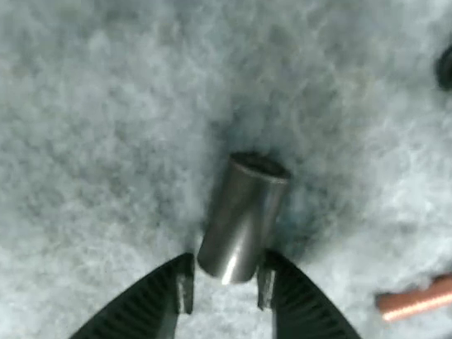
The distance from the camera to the short dark grey metal sleeve is 10.0 cm.
From the image, the width of the short dark grey metal sleeve is estimated at 1.8 cm.
Taking its longest dimension, the short dark grey metal sleeve measures about 3.7 cm.
